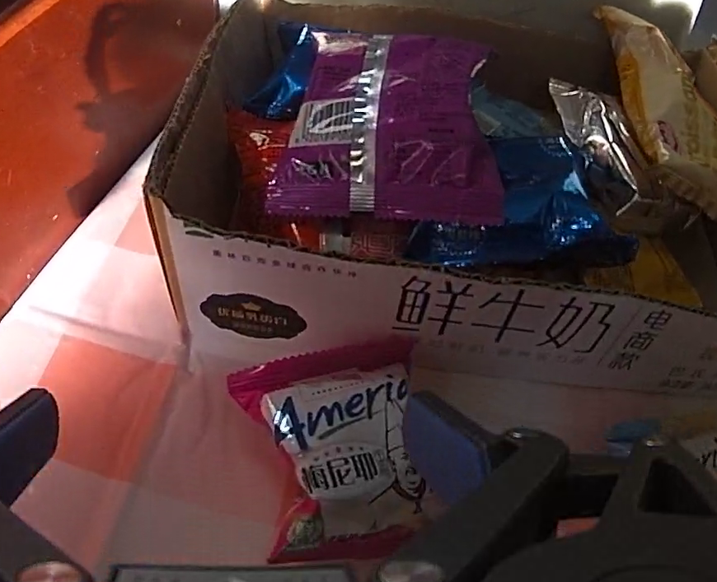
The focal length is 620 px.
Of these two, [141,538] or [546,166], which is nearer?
[141,538]

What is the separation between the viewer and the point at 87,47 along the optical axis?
0.248 meters

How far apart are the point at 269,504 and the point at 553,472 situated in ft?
0.496

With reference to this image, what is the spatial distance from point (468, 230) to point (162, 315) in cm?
13.7

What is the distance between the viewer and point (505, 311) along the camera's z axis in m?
0.220

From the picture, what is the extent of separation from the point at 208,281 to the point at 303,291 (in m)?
0.037

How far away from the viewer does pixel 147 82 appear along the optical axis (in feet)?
1.032

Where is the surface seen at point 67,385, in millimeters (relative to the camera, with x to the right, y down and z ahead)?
(-120, 41, 234)

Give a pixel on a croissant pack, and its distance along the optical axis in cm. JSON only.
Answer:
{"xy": [676, 129], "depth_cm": 26.1}

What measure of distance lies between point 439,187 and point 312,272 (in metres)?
0.061

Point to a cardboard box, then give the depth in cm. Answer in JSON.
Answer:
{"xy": [486, 327], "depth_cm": 22.9}

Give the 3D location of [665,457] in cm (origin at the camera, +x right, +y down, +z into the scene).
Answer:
(5.1, 2.7, 8.9)

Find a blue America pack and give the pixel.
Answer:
(633, 432)

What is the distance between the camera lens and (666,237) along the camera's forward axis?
309 mm

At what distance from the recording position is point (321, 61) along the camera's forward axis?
0.843 ft

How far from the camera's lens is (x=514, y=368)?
0.824 ft

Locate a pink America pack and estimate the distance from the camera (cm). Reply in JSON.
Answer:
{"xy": [338, 458], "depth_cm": 19.7}

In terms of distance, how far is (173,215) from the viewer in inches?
7.87

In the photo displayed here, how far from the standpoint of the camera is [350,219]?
24.5 cm

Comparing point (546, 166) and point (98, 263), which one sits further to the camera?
point (98, 263)

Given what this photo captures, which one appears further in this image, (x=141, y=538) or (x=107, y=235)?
(x=107, y=235)

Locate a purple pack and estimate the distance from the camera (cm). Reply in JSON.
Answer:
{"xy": [387, 137], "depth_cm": 23.4}
